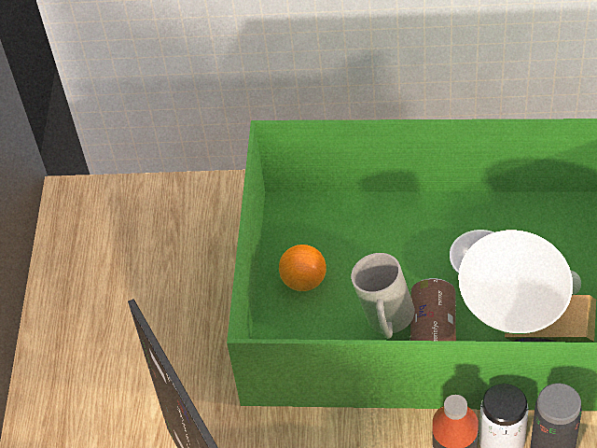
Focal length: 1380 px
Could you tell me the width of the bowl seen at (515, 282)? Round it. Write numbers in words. Sixteen centimetres
